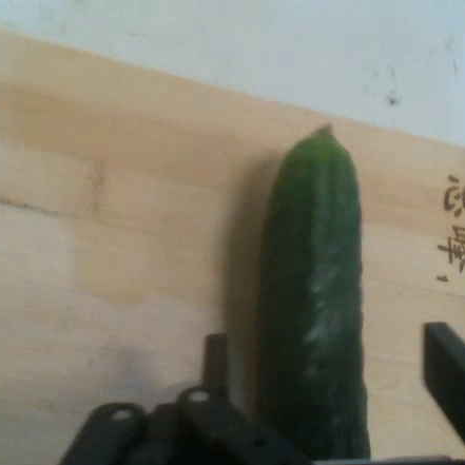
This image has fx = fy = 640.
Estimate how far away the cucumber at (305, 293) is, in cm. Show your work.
Real size ≈ 3.7 cm
Edges: (256, 295), (361, 291)
Apparent size = √((361 − 256)² + (295 − 291)²) = 105 px
Depth = focal length × real size ÷ apparent size = 640 × 3.7 ÷ 105 = 22.6 cm
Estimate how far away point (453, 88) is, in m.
0.303
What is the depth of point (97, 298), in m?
0.239
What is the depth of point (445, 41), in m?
0.307
